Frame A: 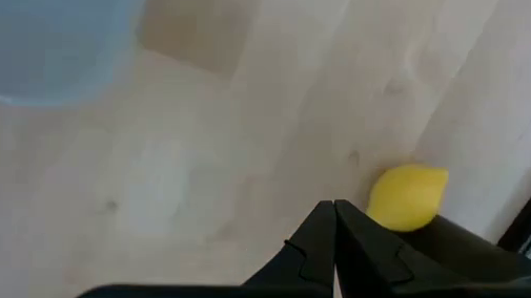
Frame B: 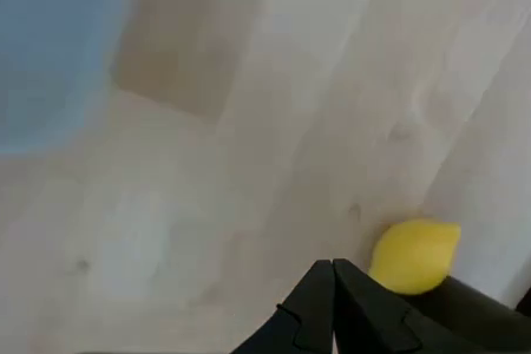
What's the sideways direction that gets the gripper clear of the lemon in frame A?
left
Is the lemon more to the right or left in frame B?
right
